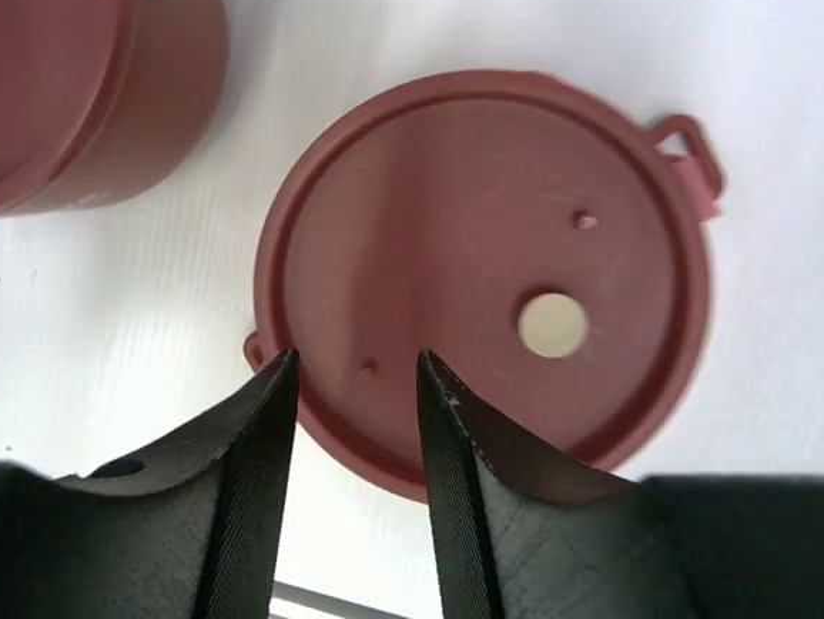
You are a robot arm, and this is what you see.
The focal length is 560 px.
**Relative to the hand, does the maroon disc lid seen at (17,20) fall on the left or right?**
Left.

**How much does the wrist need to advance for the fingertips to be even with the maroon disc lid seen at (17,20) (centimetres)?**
Roughly 8.7 cm.

